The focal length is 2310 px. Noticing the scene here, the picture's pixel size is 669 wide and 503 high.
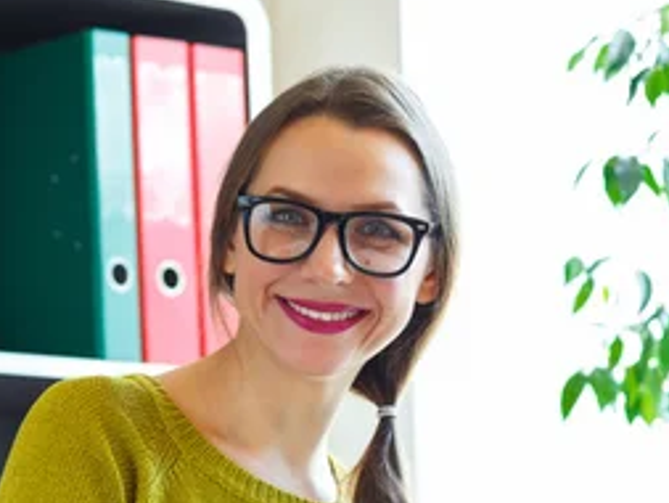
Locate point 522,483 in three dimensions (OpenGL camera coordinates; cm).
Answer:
(25, -31, -310)

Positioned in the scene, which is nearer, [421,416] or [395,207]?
[395,207]

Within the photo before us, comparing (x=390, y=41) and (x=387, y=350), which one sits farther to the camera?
(x=390, y=41)

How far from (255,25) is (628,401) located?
73 cm

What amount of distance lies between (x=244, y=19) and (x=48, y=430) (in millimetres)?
1362

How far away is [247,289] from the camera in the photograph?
5.80ft

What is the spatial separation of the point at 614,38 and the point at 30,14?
78cm

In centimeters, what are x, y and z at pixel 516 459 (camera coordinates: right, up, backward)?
(25, -28, -310)

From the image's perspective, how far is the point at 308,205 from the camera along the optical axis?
68.6 inches

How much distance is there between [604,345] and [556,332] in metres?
0.30

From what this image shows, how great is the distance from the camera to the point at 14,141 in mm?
2943

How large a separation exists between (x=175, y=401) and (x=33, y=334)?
106cm

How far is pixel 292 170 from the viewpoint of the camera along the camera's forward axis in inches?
70.8

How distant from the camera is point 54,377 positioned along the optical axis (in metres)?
2.78

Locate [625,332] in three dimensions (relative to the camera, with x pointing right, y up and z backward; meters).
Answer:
(0.36, -0.10, -2.82)

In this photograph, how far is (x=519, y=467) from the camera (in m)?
3.10

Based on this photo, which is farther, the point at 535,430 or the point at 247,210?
the point at 535,430

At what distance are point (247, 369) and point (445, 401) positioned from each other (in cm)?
120

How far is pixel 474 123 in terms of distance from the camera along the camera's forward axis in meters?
3.11

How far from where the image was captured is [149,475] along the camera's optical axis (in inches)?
69.5

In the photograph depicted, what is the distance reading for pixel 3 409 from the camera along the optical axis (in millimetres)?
2973
